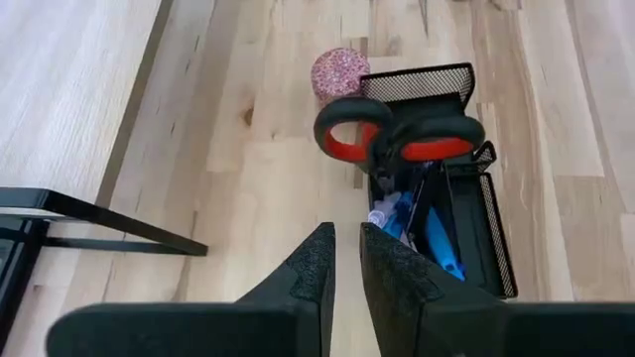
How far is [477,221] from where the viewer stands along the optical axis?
0.974 ft

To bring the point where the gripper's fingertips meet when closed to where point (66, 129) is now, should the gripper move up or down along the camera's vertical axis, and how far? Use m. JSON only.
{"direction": "up", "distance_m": 0.055}

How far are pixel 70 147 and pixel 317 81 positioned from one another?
0.715 feet

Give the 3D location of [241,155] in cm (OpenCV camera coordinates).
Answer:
(-8.8, -2.9, 36.1)

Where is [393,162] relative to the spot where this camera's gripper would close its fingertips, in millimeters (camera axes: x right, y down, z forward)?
(27, -29, 54)

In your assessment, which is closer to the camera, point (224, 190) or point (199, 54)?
point (224, 190)

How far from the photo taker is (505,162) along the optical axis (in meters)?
0.313

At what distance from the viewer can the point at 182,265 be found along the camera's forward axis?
327 millimetres

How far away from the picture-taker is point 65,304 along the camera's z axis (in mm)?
332

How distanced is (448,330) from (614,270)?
12.57 inches

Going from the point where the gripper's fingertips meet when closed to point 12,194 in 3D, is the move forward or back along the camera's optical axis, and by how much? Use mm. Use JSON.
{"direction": "forward", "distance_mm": 61}

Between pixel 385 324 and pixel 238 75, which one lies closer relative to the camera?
pixel 385 324

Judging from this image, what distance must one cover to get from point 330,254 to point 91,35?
0.945 feet

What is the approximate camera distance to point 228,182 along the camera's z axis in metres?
0.352

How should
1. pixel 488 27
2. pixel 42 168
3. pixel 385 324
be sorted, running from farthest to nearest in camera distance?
pixel 488 27
pixel 42 168
pixel 385 324

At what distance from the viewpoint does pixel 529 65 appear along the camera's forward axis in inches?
13.56

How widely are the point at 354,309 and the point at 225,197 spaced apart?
0.573ft

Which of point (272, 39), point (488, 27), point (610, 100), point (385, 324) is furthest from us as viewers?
point (272, 39)

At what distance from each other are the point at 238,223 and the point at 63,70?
19.3cm

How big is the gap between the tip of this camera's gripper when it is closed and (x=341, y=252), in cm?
20.4

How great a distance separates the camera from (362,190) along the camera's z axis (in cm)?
32.6

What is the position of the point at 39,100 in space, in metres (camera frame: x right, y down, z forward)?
(-0.209, -0.060, 0.237)

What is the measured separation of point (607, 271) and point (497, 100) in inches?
7.22

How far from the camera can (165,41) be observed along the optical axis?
442mm

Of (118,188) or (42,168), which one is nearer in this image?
(42,168)

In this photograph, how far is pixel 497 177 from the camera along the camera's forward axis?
309 millimetres

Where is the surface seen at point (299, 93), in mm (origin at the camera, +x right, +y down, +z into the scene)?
(-25, -103, 378)
